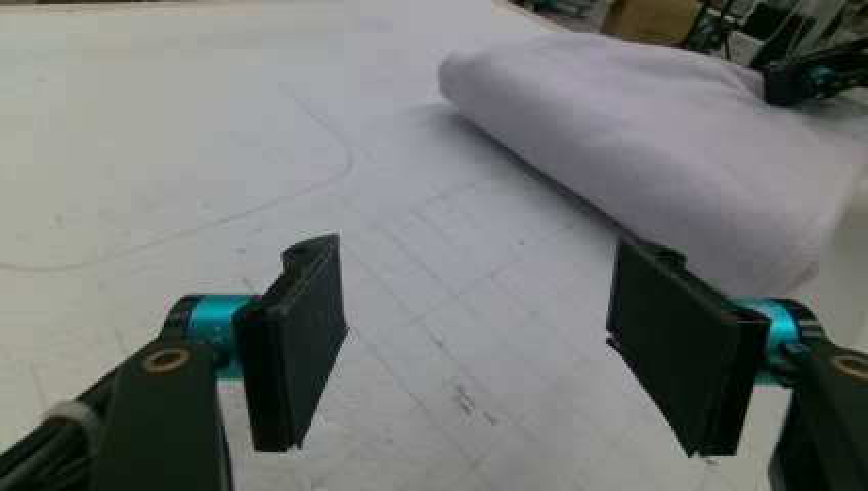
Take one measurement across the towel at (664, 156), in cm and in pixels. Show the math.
Physical span ≈ 20.0 cm
Edge pixels: (439, 81), (841, 215)
Span in pixels = √((841 − 439)² + (215 − 81)²) = 424 px
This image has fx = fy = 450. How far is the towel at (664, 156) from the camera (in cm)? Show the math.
Distance = focal length × physical span ÷ span in pixels = 450 × 20.0 ÷ 424 = 21.2 cm
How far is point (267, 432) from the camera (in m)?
0.07
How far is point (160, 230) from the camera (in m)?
0.16
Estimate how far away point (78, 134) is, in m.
0.20
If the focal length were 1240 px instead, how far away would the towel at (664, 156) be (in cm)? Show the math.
Distance = focal length × physical span ÷ span in pixels = 1240 × 20.0 ÷ 424 = 58.5 cm
